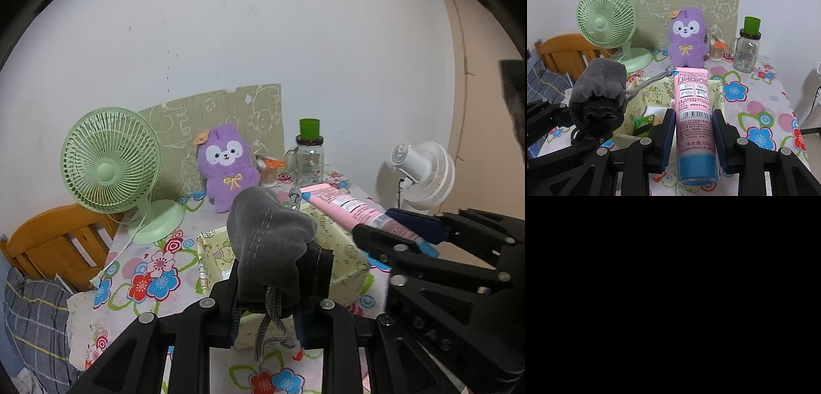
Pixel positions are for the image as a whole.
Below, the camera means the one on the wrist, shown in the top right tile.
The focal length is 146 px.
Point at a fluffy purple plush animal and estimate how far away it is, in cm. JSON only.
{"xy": [687, 42], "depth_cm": 47.5}
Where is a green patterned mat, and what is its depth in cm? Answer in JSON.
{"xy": [718, 1], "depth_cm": 48.9}
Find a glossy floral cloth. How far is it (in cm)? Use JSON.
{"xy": [761, 111], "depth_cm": 35.7}
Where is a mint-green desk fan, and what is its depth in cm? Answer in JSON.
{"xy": [609, 25], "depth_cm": 35.1}
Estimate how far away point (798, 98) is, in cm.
71.1
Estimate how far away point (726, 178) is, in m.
0.225
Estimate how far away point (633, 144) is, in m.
0.073
